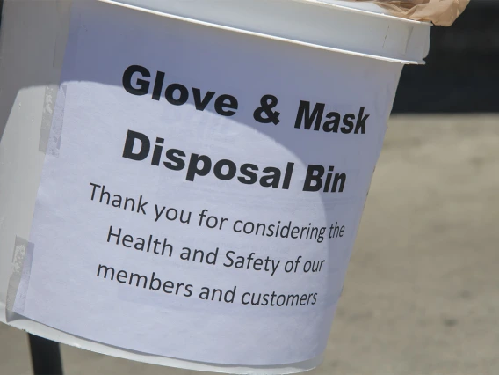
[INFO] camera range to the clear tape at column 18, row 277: 69.0 centimeters
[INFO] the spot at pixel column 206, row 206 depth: 66.8 centimeters
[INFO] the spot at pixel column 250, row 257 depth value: 68.7 centimeters
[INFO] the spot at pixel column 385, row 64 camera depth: 69.7 centimeters
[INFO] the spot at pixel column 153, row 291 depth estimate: 67.9 centimeters
